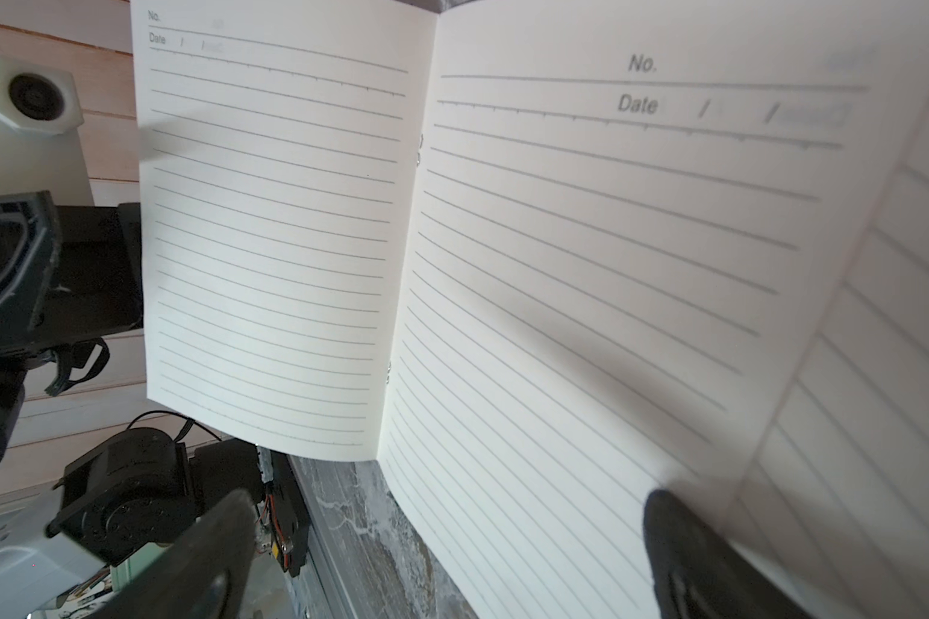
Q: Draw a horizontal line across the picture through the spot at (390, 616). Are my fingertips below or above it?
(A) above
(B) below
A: A
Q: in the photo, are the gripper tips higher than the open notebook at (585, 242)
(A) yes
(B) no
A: B
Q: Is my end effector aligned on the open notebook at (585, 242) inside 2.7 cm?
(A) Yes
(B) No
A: B
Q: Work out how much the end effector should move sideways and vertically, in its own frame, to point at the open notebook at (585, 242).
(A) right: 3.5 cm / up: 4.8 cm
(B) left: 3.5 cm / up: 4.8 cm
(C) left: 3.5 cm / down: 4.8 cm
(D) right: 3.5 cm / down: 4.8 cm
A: A
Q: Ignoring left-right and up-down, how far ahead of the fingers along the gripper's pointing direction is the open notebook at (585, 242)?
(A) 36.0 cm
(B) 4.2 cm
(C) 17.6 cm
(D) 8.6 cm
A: B
